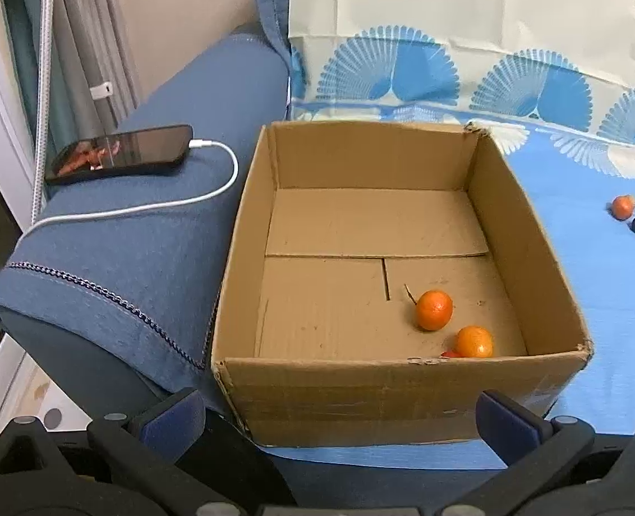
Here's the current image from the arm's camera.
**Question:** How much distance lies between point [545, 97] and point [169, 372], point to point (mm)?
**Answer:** The estimated distance from point [169, 372] to point [545, 97] is 814 mm.

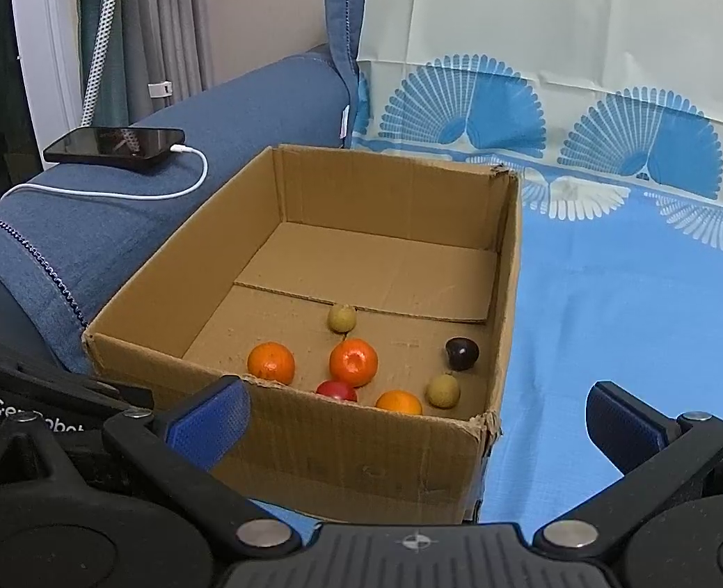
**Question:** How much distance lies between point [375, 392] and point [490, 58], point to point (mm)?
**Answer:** The estimated distance from point [490, 58] to point [375, 392] is 580 mm.

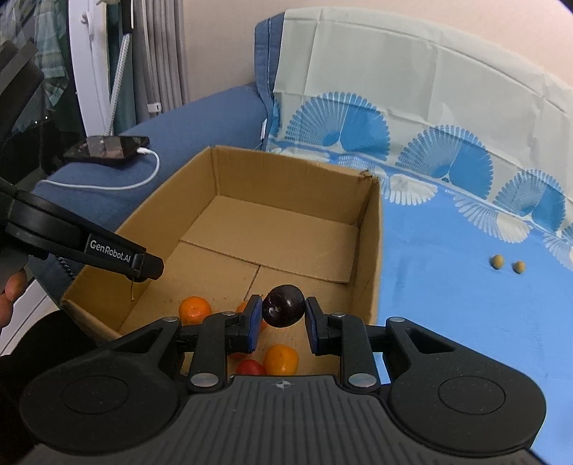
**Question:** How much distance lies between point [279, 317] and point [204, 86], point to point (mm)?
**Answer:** The estimated distance from point [204, 86] to point [279, 317] is 1075 mm.

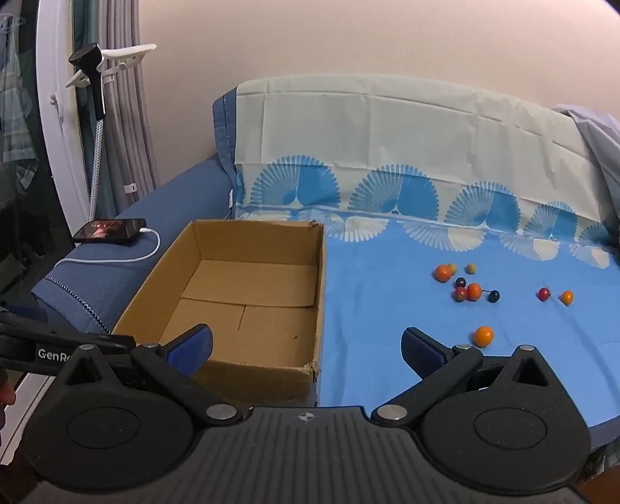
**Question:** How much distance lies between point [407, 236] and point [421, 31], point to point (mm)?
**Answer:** The estimated distance from point [421, 31] to point [407, 236] is 687 mm.

